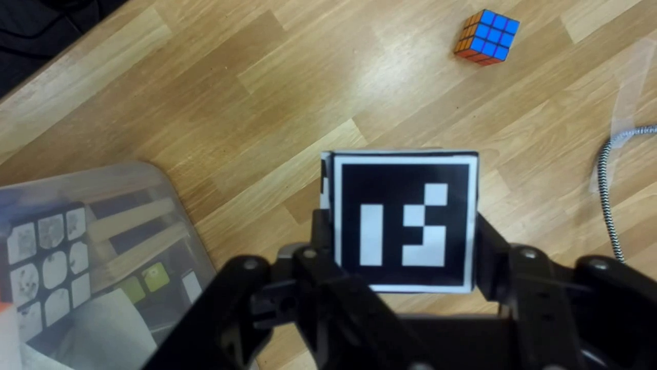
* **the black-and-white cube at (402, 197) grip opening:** 2.2 inches
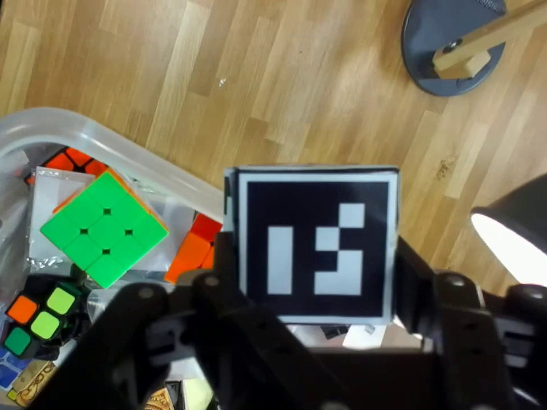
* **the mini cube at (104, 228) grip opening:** 2.2 inches
